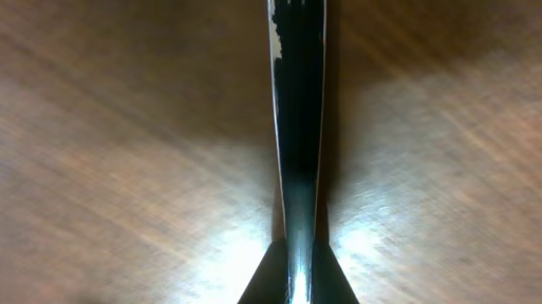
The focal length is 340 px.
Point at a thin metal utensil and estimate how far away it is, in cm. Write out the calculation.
Location: (305, 90)
Opposite edges: (276, 132), (320, 132)
Span in pixels = 320 - 276 = 44 px
Actual span: about 1.0 cm
Depth = focal length * actual span / span in pixels = 340 * 1.0 / 44 = 7.7 cm
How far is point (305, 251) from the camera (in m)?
0.092
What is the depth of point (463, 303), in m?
0.105
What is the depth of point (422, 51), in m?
0.071
